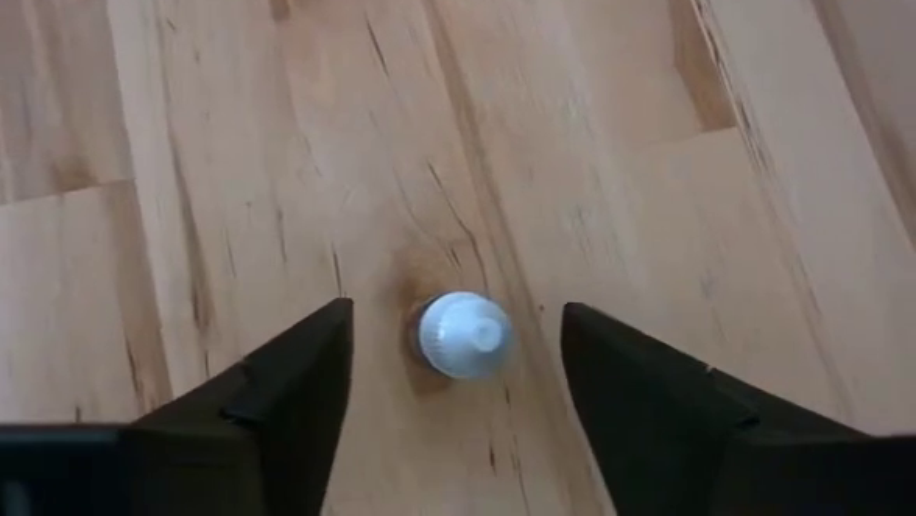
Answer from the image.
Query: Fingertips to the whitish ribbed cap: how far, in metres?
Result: 0.018
